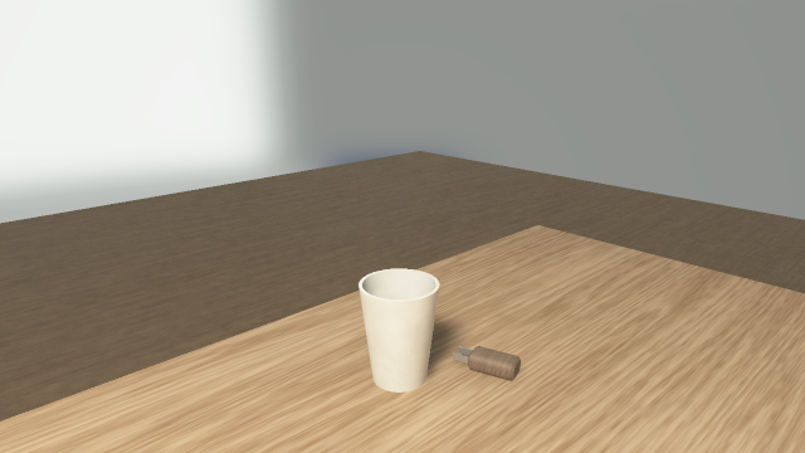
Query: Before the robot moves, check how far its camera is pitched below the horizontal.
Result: 18 deg
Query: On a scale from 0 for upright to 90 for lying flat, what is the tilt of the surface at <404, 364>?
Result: 7 deg
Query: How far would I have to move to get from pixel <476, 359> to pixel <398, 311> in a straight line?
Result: 103 millimeters
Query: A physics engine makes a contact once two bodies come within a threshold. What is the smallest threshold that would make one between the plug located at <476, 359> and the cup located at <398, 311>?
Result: 28 millimeters
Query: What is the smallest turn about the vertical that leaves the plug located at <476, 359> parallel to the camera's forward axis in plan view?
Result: 61 deg
